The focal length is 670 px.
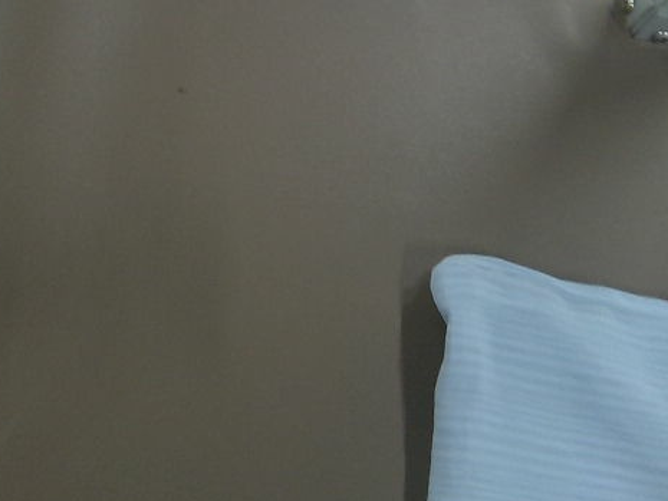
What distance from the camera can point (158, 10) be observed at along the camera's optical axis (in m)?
0.33

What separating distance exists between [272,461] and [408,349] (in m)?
0.08

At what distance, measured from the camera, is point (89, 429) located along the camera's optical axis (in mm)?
257

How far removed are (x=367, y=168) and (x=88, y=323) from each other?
147mm

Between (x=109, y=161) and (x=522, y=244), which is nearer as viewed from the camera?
(x=109, y=161)

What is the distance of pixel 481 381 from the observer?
298mm

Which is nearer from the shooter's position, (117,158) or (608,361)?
(117,158)

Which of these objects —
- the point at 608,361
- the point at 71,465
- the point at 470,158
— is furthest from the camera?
the point at 470,158

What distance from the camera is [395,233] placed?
0.32 m

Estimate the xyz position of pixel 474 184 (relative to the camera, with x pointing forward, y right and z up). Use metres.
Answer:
(0.336, 0.070, 0.033)

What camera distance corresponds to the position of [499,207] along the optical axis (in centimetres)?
33.5

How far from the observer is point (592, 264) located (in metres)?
0.34

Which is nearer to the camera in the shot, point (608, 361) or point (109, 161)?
point (109, 161)

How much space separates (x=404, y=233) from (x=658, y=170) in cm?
15.3

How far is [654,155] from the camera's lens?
14.51 inches

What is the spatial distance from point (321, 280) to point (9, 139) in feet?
0.50

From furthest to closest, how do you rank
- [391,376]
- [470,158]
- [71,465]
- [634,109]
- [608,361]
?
[634,109], [470,158], [608,361], [391,376], [71,465]

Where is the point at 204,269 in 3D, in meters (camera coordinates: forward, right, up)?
(0.290, -0.056, -0.008)

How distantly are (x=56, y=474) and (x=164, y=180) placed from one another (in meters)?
0.13

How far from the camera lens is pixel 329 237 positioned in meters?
0.31

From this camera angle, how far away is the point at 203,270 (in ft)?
0.95

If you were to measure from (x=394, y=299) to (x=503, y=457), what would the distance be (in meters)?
0.08

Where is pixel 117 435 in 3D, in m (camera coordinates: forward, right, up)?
(0.259, -0.084, -0.072)
